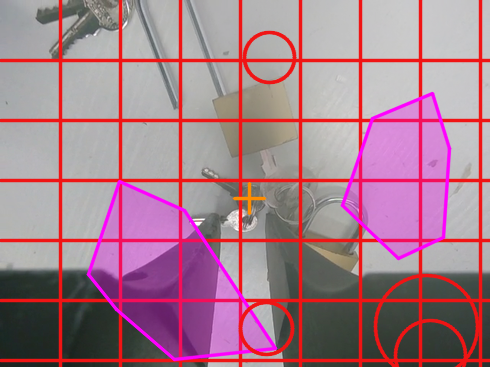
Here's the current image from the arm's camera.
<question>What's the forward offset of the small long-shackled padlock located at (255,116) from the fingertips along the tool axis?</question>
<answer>Around 16 mm.</answer>
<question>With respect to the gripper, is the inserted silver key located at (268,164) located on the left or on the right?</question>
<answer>Right.</answer>
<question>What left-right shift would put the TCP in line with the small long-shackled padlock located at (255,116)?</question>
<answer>Right by 5 mm.</answer>
